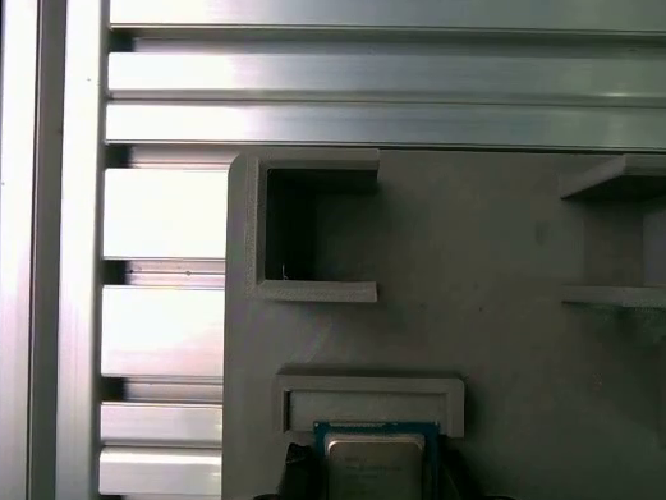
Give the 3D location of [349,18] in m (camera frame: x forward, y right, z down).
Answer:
(0.175, 0.006, -0.079)

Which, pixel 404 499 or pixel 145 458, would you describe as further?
pixel 145 458

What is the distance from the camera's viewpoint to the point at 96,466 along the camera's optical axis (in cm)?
17.3

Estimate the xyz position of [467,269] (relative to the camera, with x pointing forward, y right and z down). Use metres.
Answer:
(0.162, 0.043, 0.006)

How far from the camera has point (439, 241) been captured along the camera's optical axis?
16.3 cm

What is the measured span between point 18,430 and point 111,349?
4.2cm

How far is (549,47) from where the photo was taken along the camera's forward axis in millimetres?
173

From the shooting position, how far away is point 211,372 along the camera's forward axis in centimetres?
17.1

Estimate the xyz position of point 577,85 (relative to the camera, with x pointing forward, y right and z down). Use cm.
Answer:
(17.1, 8.4, -5.6)

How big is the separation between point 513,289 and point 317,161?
0.078 meters

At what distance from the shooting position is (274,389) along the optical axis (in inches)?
5.97

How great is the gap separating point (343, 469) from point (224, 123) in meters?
0.119

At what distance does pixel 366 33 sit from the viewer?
0.574 feet

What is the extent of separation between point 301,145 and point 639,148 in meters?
0.116

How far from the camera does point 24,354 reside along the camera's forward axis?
6.81 inches

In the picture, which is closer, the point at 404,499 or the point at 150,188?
the point at 404,499

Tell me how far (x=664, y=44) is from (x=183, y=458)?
0.713ft

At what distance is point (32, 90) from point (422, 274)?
0.147 m

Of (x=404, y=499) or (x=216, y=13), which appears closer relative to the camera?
(x=404, y=499)

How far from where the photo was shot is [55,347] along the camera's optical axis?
0.574 ft

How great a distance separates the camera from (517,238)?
0.162 metres
